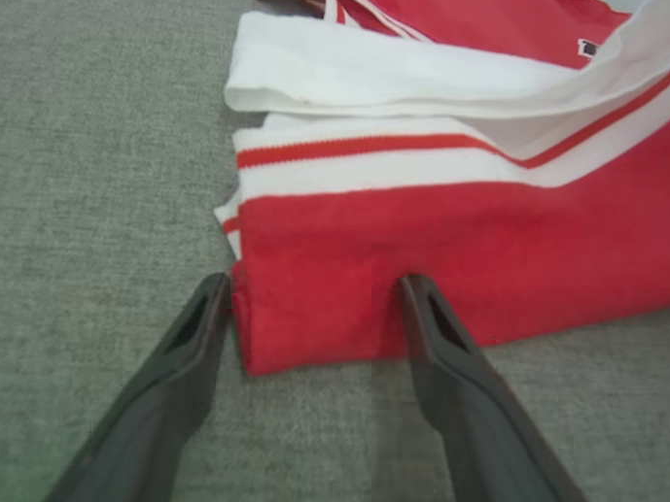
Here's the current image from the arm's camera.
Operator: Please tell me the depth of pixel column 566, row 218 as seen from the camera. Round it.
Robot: 12 cm.
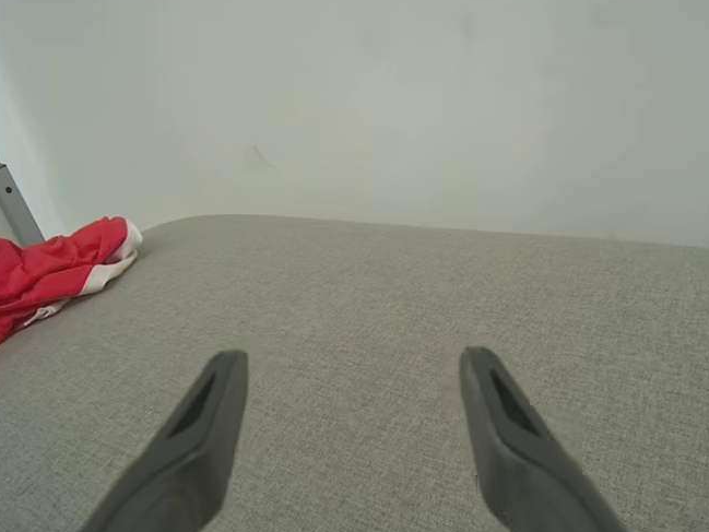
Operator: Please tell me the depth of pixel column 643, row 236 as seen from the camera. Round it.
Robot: 50 cm.
